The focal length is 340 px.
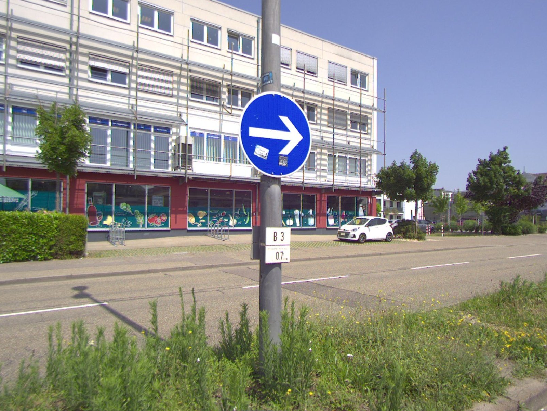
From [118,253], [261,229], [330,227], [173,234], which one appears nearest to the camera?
[118,253]

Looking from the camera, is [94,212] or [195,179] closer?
[94,212]

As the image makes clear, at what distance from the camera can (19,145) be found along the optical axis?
15401 millimetres

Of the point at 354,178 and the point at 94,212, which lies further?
the point at 354,178

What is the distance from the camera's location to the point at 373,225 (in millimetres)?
20387

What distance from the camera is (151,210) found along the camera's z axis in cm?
1865

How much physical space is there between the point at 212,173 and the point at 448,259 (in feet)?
41.6

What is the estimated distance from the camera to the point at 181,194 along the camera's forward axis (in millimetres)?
19568

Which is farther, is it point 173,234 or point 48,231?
point 173,234

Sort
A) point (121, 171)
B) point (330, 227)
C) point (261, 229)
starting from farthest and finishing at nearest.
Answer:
point (330, 227) > point (261, 229) > point (121, 171)

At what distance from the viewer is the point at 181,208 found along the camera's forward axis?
19499 millimetres

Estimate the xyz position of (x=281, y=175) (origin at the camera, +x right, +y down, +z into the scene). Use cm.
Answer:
(6, -22, 255)

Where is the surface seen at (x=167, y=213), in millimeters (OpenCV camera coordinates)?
(-6121, 427, 19155)

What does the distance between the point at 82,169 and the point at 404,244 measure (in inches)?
660

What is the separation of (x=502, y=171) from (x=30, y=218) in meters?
32.0

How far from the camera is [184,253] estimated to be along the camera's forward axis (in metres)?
12.6

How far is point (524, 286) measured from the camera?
200 inches

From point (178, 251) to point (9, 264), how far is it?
5.35 m

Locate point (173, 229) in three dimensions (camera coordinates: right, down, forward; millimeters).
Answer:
(-5805, 1374, 19315)

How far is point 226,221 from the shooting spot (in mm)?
21204

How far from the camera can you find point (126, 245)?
1450 cm

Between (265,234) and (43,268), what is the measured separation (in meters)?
13.3

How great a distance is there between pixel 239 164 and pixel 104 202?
27.4ft
